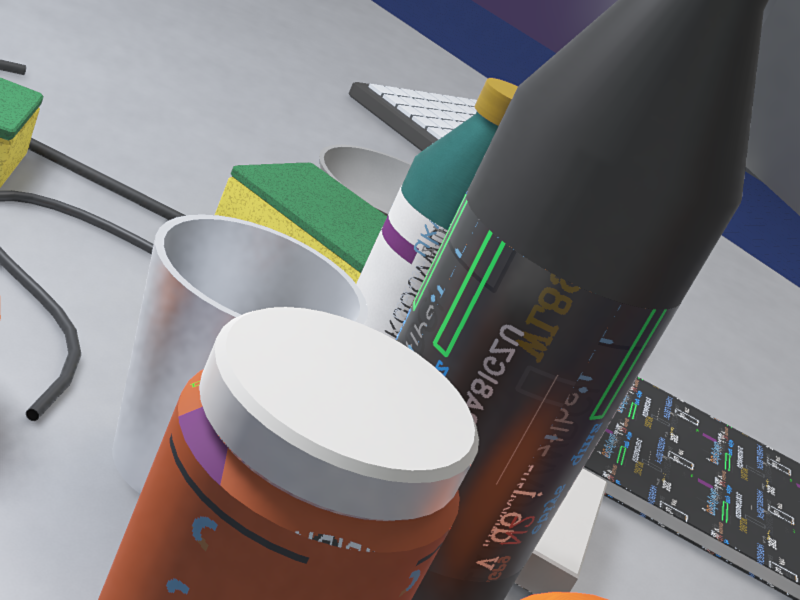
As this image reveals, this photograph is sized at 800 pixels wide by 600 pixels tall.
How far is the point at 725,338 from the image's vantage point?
824mm

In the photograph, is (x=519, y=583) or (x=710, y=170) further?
(x=519, y=583)

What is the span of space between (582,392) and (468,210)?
0.065 m

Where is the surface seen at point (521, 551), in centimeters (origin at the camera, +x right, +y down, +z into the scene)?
(4.1, 8.4, 38.2)

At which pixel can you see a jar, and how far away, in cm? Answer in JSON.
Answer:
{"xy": [299, 469], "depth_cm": 25.0}

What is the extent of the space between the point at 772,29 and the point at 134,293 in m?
5.233

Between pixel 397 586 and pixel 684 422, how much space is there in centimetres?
40.3

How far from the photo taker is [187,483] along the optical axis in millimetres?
263

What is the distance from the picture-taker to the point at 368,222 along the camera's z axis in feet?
2.057

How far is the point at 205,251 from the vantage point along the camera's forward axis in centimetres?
42.5

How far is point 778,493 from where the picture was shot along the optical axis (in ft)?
2.005

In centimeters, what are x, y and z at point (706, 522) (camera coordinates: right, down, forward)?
(14.7, 10.7, 54.9)

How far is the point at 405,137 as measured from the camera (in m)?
0.921

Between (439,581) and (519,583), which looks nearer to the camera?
(439,581)

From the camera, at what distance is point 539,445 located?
353 mm

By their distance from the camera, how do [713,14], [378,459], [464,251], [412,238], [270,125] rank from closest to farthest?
[378,459] → [713,14] → [464,251] → [412,238] → [270,125]

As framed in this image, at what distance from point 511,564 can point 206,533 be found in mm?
152

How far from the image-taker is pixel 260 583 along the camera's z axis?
25.9cm
